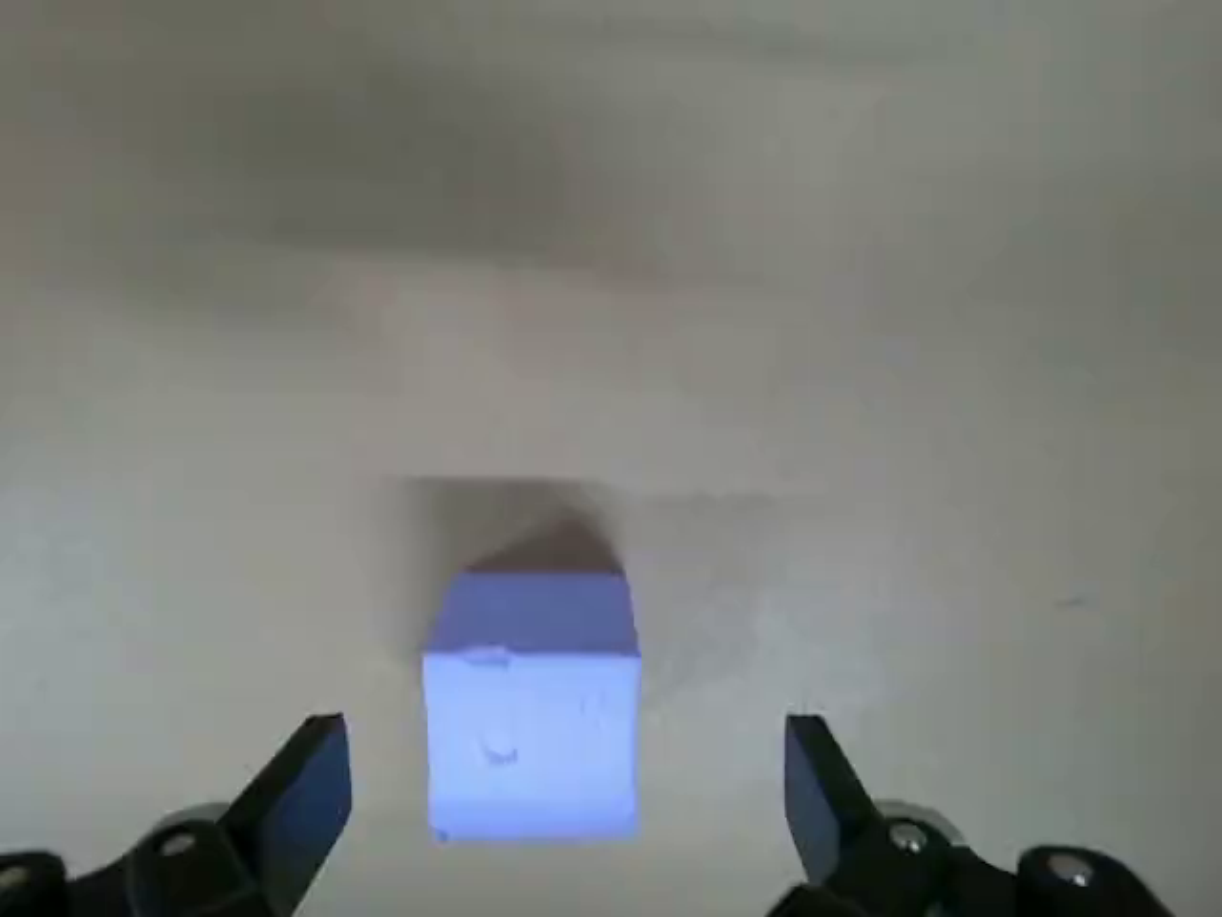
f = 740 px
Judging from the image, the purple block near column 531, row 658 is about 8 cm long.
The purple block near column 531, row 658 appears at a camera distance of 20 cm.
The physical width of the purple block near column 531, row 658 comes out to 6 cm.
